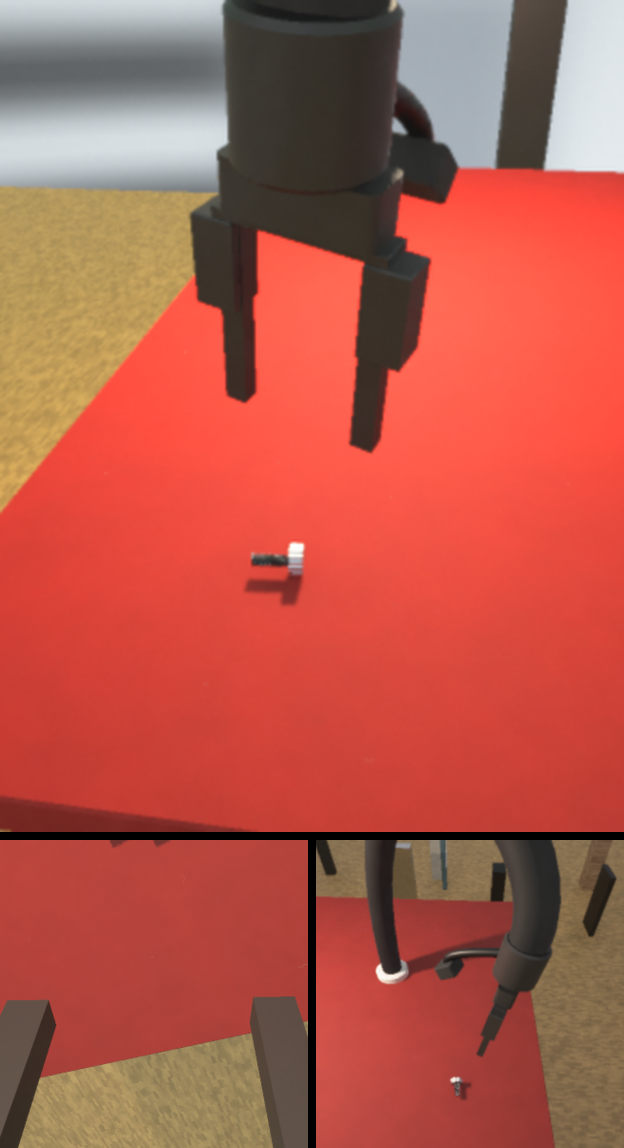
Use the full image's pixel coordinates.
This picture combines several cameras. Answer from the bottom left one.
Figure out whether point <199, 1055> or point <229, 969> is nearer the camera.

point <229, 969>

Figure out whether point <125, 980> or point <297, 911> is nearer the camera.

point <297, 911>

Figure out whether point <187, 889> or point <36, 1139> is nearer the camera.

point <187, 889>

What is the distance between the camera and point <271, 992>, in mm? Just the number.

306

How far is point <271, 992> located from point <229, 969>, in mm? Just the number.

37

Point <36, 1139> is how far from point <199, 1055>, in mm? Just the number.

910

